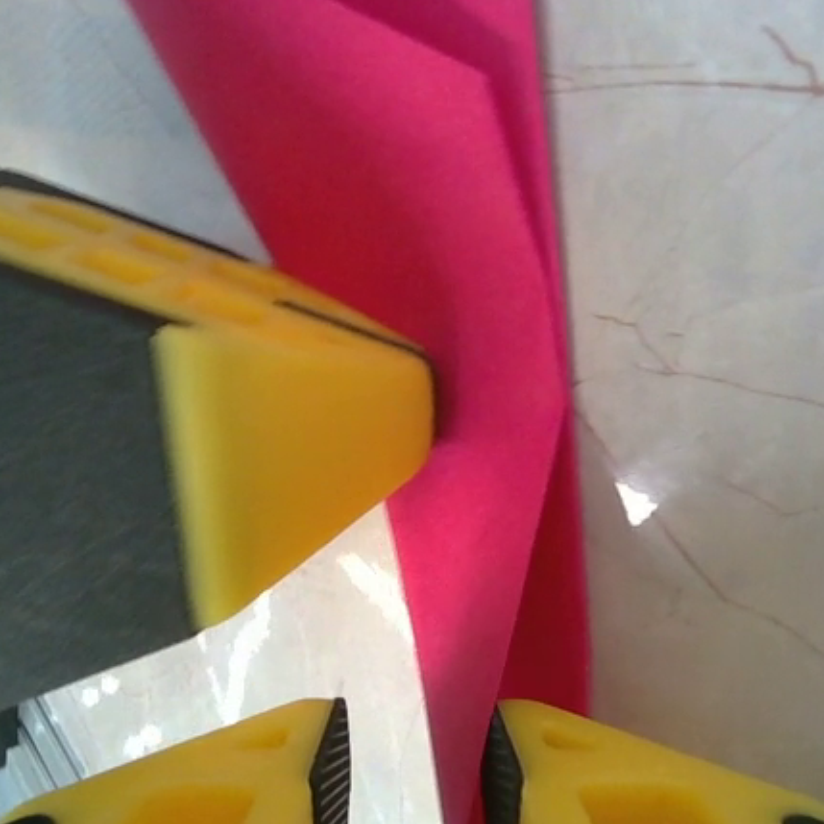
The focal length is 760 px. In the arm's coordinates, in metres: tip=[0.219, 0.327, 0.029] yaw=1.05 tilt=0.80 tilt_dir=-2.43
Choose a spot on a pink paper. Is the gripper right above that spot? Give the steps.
Pink paper: pixel (371, 123)
Going straight down, the gripper lands at: (505, 683)
Offset right in the picture ≈ -0.023 m
Offset up in the picture ≈ 0.076 m
Picture right, in the arm's axes = (cos(yaw), sin(yaw)) = (cos(1.05), sin(1.05)) = (0.498, 0.867)
Picture up, in the arm's axes = (-sin(yaw), cos(yaw)) = (-0.867, 0.498)
Move = offset right × picture right + offset up × picture up = -0.023 × (0.498, 0.867) + 0.076 × (-0.867, 0.498) = (-0.077, 0.018) m
Goal = tip + move = (0.219, 0.327) + (-0.077, 0.018) = (0.142, 0.345) m
Length of the move = √((-0.077)² + 0.018²) = 0.079 m
Lined up (within 0.02 m)? 0.079 ≥ 0.02, so no
